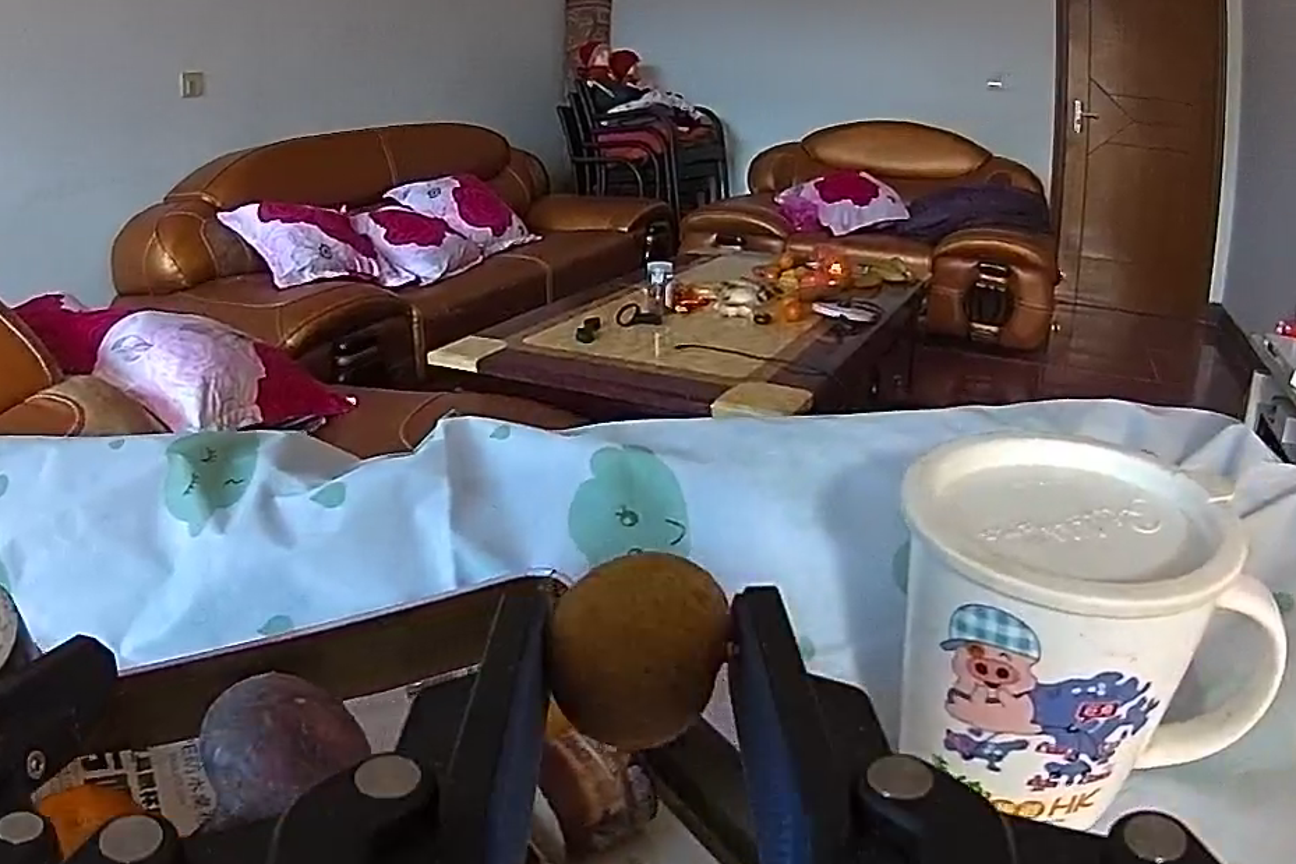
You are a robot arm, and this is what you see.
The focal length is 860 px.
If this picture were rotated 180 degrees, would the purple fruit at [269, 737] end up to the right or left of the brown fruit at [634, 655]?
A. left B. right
B
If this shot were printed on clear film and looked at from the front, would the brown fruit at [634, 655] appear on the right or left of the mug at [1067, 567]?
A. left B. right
A
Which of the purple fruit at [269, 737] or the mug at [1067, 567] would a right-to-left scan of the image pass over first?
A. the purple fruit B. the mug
B
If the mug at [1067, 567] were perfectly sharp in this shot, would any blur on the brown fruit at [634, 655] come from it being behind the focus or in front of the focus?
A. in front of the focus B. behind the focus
A
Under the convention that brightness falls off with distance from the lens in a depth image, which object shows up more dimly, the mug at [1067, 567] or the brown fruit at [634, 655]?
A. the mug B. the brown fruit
A
